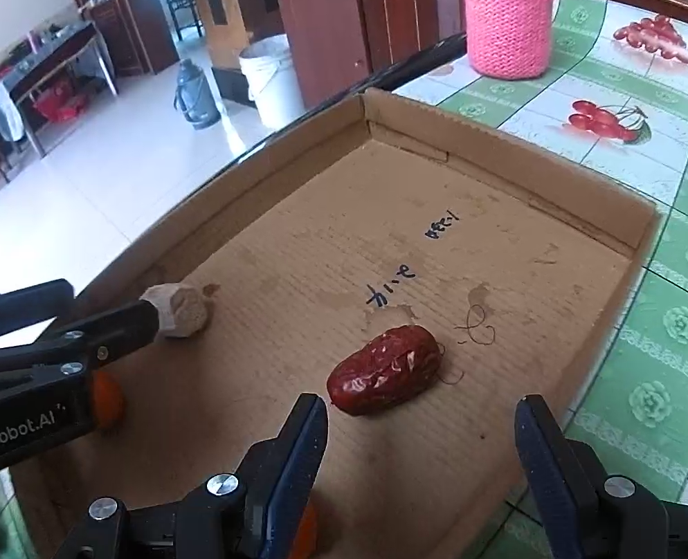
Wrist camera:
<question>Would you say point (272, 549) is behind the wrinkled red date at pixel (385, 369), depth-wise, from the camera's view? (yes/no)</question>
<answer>no</answer>
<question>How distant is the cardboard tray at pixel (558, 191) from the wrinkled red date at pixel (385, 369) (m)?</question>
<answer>0.13 m</answer>
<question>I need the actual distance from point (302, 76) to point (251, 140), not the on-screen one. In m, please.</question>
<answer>0.39 m</answer>
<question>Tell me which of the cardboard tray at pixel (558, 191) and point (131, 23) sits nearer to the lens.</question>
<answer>the cardboard tray at pixel (558, 191)</answer>
